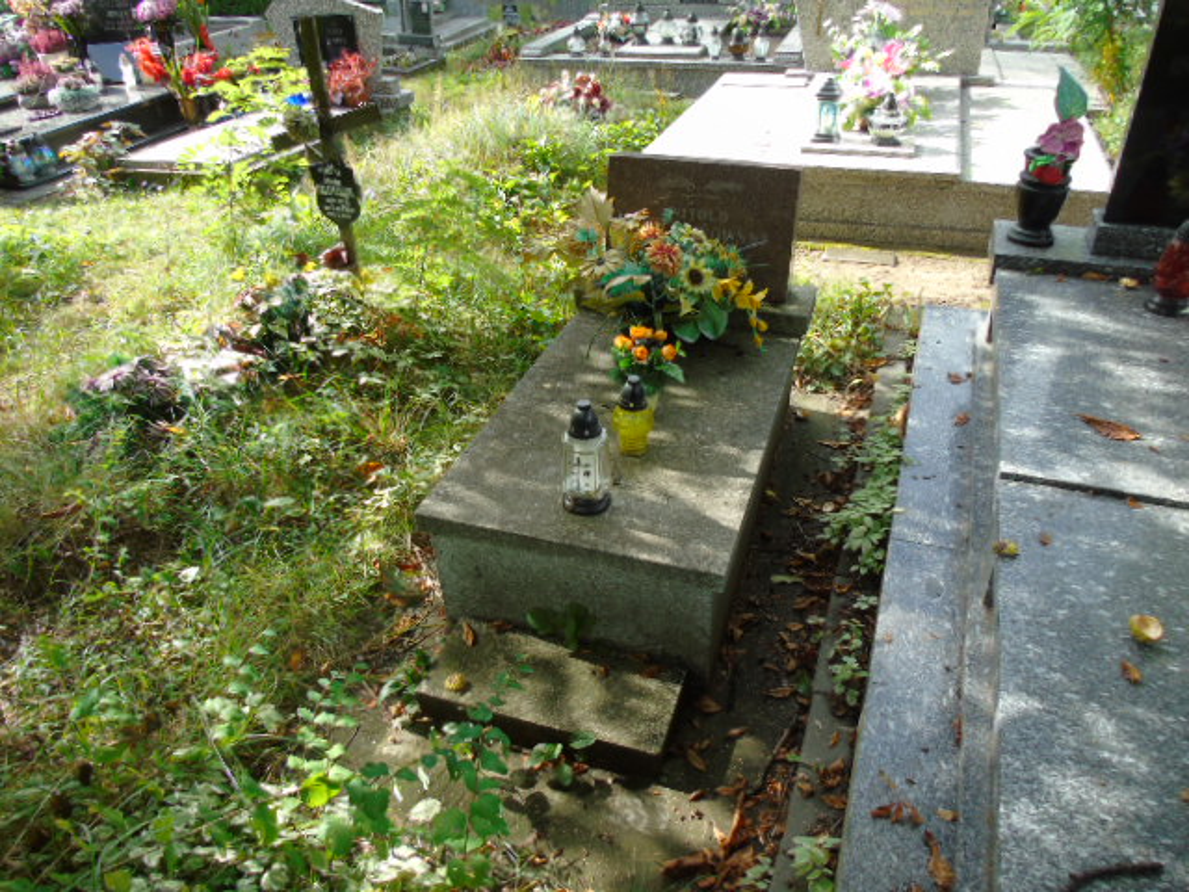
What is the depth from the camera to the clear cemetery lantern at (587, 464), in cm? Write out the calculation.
Edge pixels: (589, 400), (586, 515)
Actual size across the view: about 25.7 cm
Size in the image = sqrt((589 - 586)^2 + (515 - 400)^2) = 115 px
Focal length: about 860 px
Distance = focal length * actual size / size in the image = 860 * 25.7 / 115 = 192.2 cm
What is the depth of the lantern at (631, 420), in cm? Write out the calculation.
Edge pixels: (636, 375), (631, 456)
Actual size across the view: about 18.6 cm
Size in the image = sqrt((636 - 631)^2 + (456 - 375)^2) = 81 px
Distance = focal length * actual size / size in the image = 860 * 18.6 / 81 = 197.5 cm
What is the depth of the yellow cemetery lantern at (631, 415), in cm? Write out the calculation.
Edge pixels: (635, 374), (631, 456)
Actual size across the view: about 18.8 cm
Size in the image = sqrt((635 - 631)^2 + (456 - 374)^2) = 82 px
Distance = focal length * actual size / size in the image = 860 * 18.8 / 82 = 197.2 cm
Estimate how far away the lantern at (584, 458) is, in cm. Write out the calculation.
Edge pixels: (587, 400), (586, 516)
Actual size across the view: about 25.9 cm
Size in the image = sqrt((587 - 586)^2 + (516 - 400)^2) = 116 px
Distance = focal length * actual size / size in the image = 860 * 25.9 / 116 = 192.0 cm
